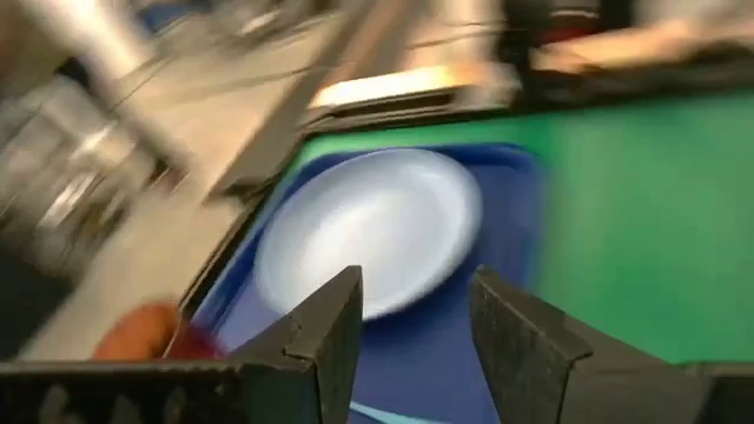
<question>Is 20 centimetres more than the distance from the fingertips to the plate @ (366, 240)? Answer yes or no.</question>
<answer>no</answer>
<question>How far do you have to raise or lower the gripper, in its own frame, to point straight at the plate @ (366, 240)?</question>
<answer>down by 11.8 centimetres</answer>
